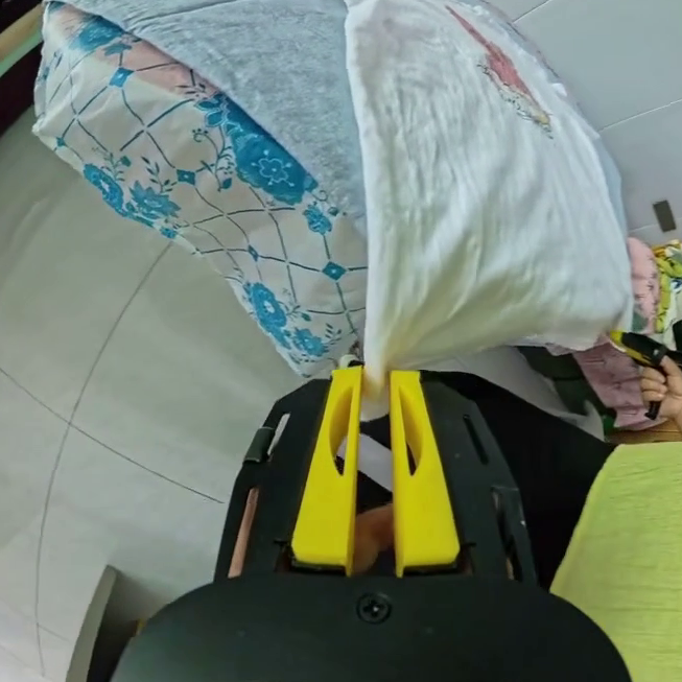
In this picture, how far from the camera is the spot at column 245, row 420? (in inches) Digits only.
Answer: 46.1
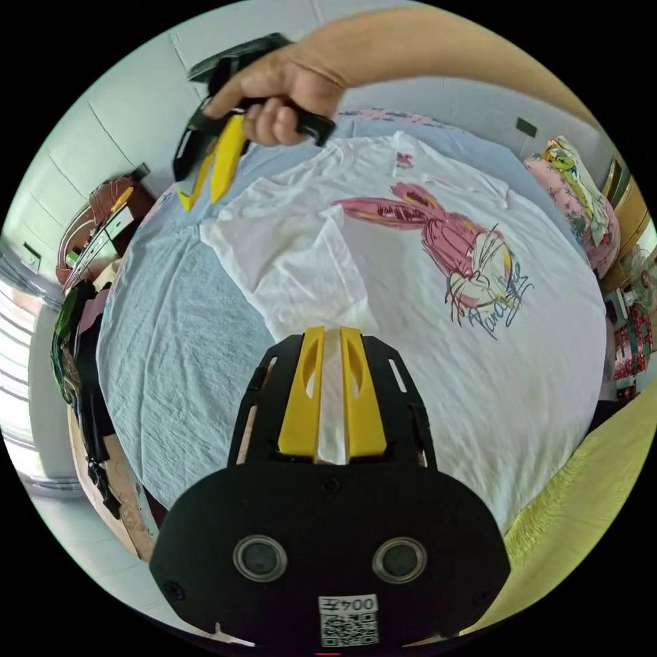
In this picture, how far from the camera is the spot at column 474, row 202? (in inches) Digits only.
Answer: 10.7
